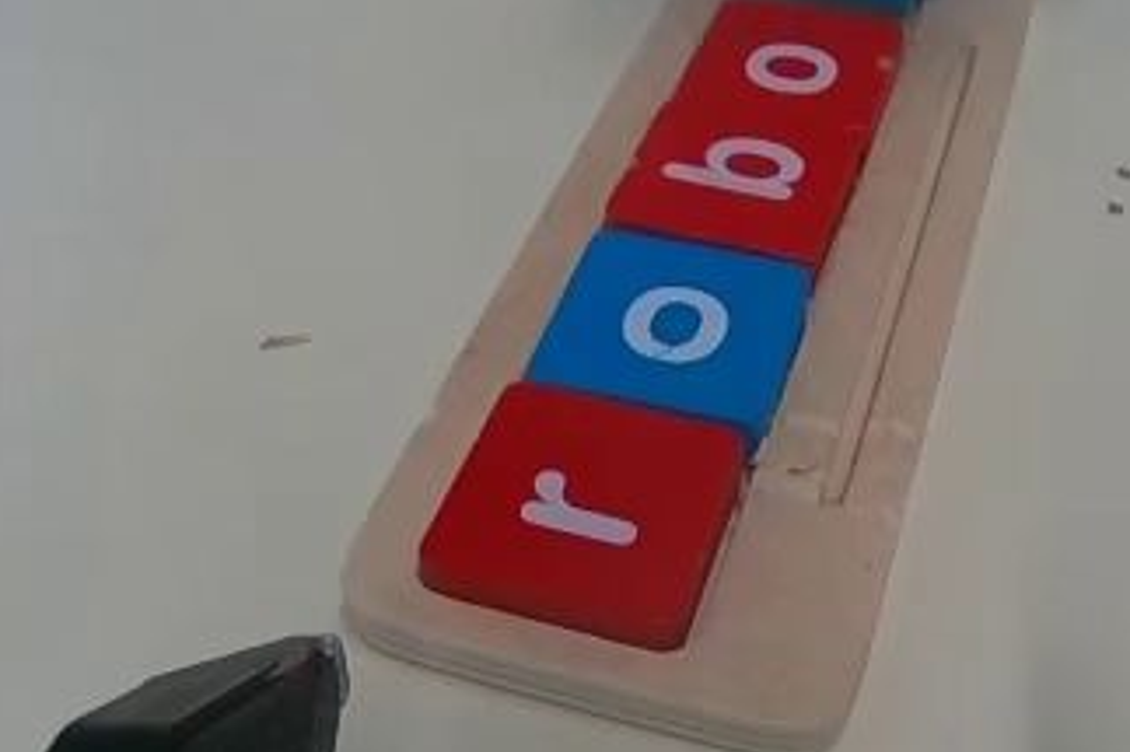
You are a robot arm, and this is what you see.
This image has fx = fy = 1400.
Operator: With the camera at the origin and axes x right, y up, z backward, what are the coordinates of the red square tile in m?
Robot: (-0.014, 0.005, -0.161)
